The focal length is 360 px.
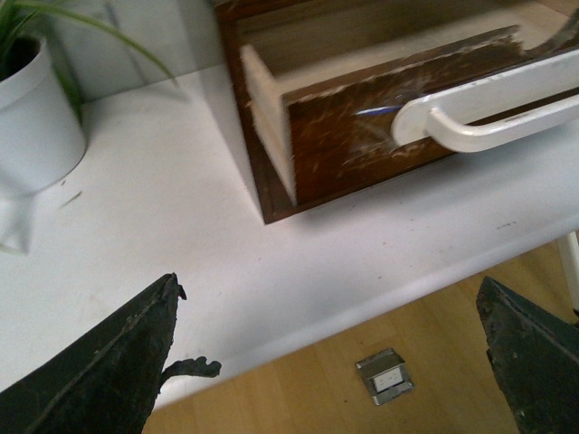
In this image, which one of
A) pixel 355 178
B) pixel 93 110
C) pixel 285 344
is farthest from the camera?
pixel 93 110

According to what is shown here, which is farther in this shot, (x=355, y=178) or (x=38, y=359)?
(x=38, y=359)

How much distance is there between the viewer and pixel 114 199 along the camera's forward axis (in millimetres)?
411

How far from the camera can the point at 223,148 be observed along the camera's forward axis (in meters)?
0.450

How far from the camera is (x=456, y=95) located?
0.632 ft

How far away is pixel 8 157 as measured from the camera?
0.382 m

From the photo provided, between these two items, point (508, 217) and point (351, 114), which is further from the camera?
point (508, 217)

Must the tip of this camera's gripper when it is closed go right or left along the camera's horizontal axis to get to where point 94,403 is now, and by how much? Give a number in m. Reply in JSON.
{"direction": "left", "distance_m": 0.046}

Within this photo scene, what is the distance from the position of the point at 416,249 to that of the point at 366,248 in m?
0.045

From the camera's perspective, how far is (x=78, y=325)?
12.33 inches

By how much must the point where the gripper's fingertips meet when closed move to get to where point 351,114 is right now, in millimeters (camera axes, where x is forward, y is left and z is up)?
(79, -21, 72)

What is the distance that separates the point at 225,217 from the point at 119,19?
322 mm

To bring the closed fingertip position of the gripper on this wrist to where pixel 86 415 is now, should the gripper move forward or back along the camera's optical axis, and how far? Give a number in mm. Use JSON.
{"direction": "back", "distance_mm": 39}

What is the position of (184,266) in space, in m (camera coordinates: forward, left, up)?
(0.342, 0.100, -0.042)

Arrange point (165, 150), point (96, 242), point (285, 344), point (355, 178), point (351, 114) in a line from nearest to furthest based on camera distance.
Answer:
point (351, 114), point (355, 178), point (285, 344), point (96, 242), point (165, 150)

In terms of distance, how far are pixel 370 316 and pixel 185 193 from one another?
0.784ft

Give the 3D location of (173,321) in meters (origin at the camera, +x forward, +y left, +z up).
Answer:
(0.097, 0.031, -0.027)

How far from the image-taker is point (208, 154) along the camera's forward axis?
44.7cm

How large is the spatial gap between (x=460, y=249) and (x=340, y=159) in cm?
18.5

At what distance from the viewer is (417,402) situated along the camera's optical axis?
0.892m

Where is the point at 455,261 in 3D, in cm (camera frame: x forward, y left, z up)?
(31.7, -14.7, -3.5)

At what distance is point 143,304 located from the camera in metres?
0.083

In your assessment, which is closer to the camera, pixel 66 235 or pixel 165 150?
pixel 66 235

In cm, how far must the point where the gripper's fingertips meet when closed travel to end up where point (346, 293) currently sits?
21.4

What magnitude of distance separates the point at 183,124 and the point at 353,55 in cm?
26.8

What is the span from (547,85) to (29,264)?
46.0 cm

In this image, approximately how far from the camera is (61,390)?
0.060 meters
